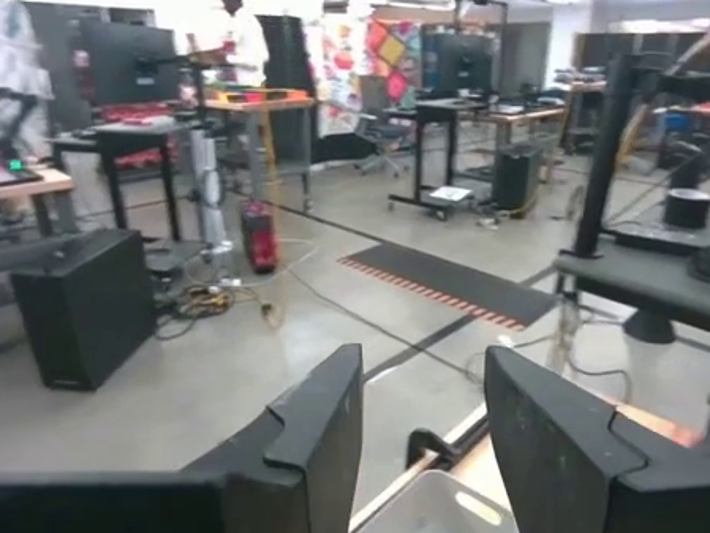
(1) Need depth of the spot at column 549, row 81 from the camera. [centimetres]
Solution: around 513.7 centimetres
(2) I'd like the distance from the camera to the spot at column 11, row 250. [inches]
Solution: around 90.5 inches
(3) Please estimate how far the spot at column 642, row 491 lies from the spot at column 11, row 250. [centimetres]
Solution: around 272.1 centimetres
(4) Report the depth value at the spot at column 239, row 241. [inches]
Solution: around 157.9 inches
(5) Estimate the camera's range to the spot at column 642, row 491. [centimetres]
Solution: around 5.2 centimetres
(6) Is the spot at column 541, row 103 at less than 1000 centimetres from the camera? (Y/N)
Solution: Y
